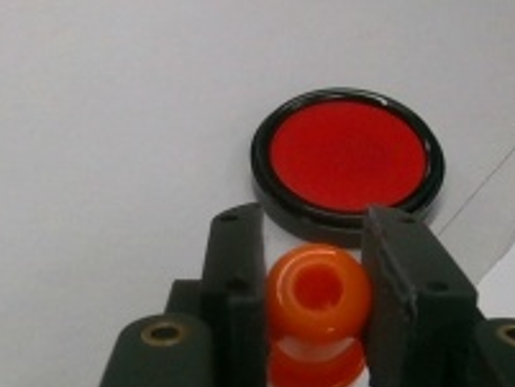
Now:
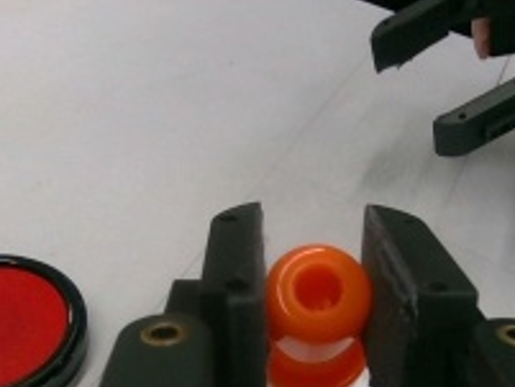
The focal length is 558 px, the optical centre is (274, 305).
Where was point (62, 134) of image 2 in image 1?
out of view
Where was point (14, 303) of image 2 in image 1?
[370, 135]
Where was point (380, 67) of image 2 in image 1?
out of view
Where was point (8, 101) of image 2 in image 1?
out of view
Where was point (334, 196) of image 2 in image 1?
out of view
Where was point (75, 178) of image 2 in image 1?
[402, 27]
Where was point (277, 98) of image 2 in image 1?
out of view
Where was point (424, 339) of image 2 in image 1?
on the gripper
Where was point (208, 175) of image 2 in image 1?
out of view
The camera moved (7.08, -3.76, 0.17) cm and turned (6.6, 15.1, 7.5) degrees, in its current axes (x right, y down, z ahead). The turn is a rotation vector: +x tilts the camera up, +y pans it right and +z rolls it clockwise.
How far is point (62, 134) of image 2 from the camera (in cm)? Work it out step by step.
Same point in image 1: out of view, so can't triangulate
Depth by eye ≈ 29.0 cm
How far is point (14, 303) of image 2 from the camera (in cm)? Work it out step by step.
Same point in image 1: (370, 135)
Lens distortion: small
Corrected for the turn = (370, 135) rotated by (-6.6, -15.1, -7.5) degrees = (203, 203)
Disparity in x = 203 − 14 = 189 px
Pixels from centre = 203 − 274 = -71 px
Depth = (focal length × move right − pixels from centre × move ahead) ÷ disparity = (558 × 7.08 − (-71) × 0.17) ÷ 189 = (3950.64 − (-12.07)) ÷ 189 = 3962.71 ÷ 189 = 21.0 cm
